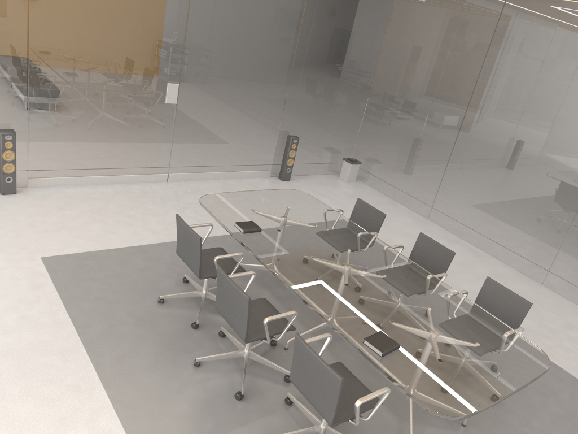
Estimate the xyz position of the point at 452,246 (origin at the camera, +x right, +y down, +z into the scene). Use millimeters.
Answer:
(2251, 399, 6872)

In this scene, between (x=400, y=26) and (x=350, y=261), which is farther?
(x=400, y=26)

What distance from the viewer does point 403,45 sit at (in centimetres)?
771

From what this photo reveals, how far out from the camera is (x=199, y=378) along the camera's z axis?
11.8 feet

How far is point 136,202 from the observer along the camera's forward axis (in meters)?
6.01

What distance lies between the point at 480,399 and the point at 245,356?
64.9 inches

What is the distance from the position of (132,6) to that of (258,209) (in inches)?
110

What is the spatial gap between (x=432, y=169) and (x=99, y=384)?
5.66 m

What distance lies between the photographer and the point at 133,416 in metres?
3.16

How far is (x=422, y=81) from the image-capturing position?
7.49 metres

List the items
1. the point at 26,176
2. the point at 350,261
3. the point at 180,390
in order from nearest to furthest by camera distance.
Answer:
the point at 180,390
the point at 350,261
the point at 26,176

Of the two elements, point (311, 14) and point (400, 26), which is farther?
point (400, 26)

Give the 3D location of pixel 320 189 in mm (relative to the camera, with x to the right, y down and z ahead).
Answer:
(500, -438, 7847)

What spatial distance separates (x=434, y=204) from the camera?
24.6 ft

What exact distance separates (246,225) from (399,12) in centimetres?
514

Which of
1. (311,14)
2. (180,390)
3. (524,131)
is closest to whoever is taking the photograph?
(180,390)

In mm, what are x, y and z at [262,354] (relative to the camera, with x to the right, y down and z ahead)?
(-213, 1087, 3974)

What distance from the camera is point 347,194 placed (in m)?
7.87

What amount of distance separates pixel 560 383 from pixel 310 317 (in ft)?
7.55

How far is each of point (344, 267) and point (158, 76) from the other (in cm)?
355

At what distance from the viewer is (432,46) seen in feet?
24.0

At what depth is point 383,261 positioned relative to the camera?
4.29 m

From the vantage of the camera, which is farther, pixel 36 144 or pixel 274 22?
pixel 274 22
